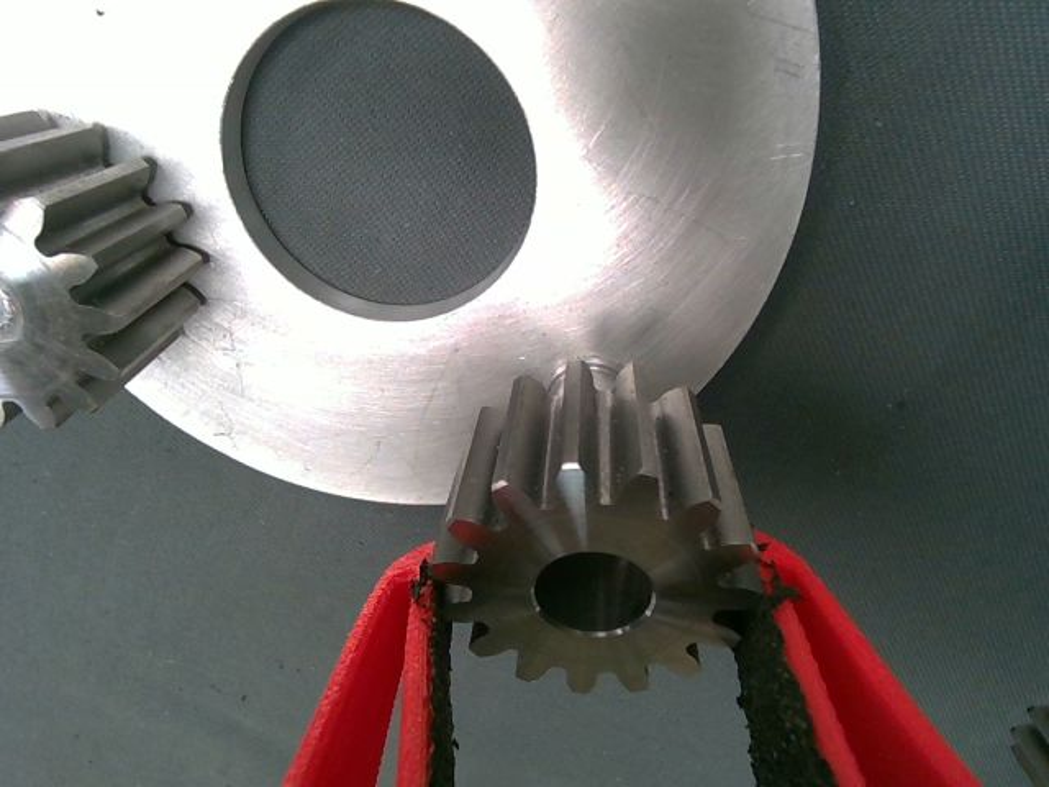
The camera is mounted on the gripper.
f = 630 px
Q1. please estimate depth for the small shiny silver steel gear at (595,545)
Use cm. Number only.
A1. 7.6

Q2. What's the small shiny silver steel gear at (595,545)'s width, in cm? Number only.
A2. 4.0

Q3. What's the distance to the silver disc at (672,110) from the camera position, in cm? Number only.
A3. 9.4

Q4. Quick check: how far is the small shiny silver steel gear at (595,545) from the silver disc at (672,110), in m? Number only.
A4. 0.064

